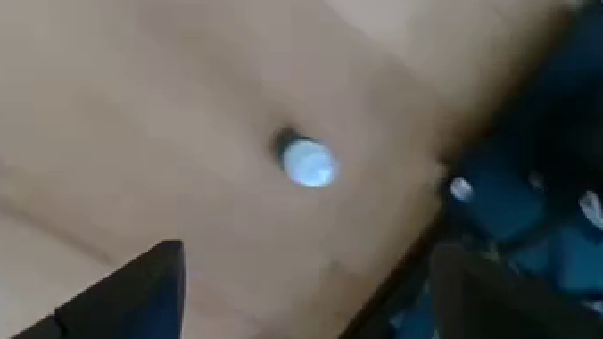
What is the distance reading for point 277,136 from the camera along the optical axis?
10.45 inches

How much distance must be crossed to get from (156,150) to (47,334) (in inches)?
7.53

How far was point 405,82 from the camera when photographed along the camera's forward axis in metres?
0.28

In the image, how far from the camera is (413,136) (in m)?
0.28

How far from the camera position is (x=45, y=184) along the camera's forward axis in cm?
24.4

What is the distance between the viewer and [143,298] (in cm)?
7.7

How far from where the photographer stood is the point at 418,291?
28.4cm

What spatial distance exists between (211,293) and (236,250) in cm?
2.5

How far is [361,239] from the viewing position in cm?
29.2

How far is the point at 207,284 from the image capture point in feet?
0.91

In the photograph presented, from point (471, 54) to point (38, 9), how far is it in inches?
7.61

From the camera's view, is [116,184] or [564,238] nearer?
[116,184]

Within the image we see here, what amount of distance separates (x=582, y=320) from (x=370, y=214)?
0.21 m

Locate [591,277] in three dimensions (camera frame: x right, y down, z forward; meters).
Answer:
(0.142, 0.053, 0.295)

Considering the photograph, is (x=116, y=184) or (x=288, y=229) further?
(x=288, y=229)

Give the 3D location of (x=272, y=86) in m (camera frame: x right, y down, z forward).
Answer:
(-0.014, -0.037, 0.258)

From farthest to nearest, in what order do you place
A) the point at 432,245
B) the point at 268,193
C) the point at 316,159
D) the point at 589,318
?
the point at 432,245
the point at 268,193
the point at 316,159
the point at 589,318

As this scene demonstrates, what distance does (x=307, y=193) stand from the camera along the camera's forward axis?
0.28 metres

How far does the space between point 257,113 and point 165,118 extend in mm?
41

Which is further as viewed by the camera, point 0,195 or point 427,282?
point 427,282

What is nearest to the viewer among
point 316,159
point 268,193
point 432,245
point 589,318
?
point 589,318

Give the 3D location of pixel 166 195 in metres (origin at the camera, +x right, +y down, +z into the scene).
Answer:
(-0.061, 0.012, 0.260)

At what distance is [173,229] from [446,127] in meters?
0.14
